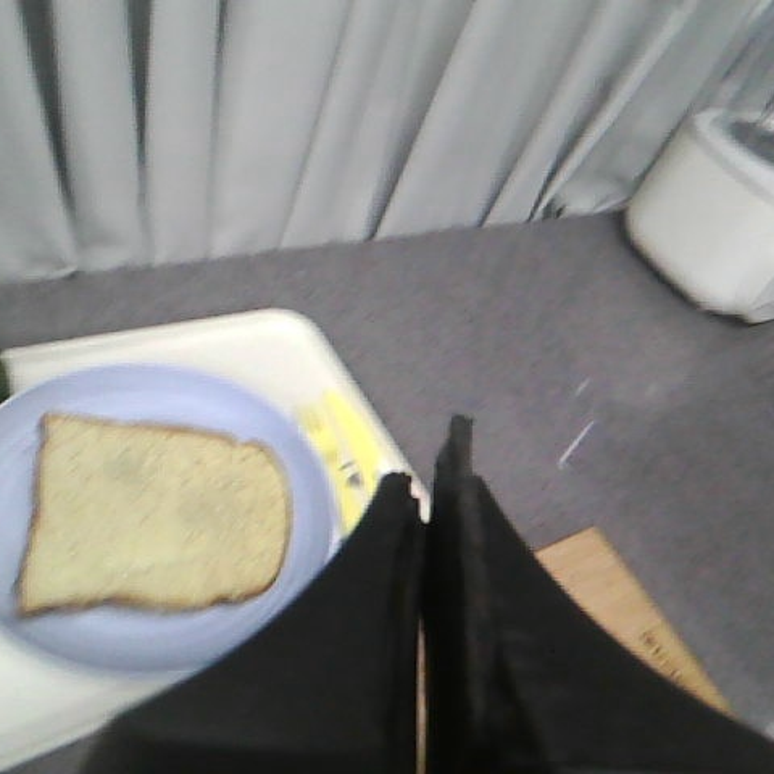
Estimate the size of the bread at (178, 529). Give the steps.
Real span ≈ 13.8 cm
Endpoints: (32, 513), (285, 541)
Apparent span = √((285 - 32)² + (541 - 513)²) = 255 px
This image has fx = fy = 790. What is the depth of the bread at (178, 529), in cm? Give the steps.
Depth = focal length × real span / apparent span = 790 × 13.8 / 255 = 42.8 cm
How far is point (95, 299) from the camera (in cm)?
62.3
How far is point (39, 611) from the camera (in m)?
0.41
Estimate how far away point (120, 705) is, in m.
0.43
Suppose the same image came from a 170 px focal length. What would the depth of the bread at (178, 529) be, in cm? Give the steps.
Depth = focal length × real span / apparent span = 170 × 13.8 / 255 = 9.2 cm
